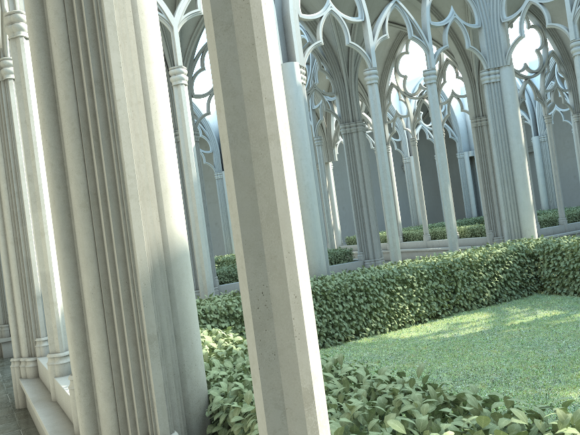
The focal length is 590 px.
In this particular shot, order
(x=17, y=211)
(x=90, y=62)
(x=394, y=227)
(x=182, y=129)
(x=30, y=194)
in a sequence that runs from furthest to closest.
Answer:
(x=394, y=227) → (x=182, y=129) → (x=17, y=211) → (x=30, y=194) → (x=90, y=62)

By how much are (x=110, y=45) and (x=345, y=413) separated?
77.1 inches

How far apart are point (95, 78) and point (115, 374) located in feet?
4.66

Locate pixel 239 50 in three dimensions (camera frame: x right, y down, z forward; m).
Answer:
(-0.13, -0.43, 1.55)

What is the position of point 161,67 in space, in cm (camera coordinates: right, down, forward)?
(-68, -79, 313)

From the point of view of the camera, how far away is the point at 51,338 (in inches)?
218

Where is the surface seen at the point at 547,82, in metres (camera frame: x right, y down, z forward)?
(10.71, -5.61, 25.19)

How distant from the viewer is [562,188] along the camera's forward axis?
29.7 m

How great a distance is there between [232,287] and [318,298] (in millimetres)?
5738

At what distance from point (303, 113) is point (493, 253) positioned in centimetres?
374

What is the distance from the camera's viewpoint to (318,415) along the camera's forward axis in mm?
1591

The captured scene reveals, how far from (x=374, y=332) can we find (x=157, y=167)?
5.80 m

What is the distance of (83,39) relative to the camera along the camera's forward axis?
282cm

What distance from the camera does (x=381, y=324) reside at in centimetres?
816

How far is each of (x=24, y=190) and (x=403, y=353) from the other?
4.76 metres

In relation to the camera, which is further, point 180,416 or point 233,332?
point 233,332

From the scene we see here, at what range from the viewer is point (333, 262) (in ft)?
49.4

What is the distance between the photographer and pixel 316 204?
28.6 feet

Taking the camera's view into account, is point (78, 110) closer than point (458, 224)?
Yes

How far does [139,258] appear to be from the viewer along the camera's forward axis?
2.76 m

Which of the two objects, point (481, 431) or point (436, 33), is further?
point (436, 33)

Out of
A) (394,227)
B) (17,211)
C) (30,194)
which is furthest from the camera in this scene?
(394,227)

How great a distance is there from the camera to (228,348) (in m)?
4.09
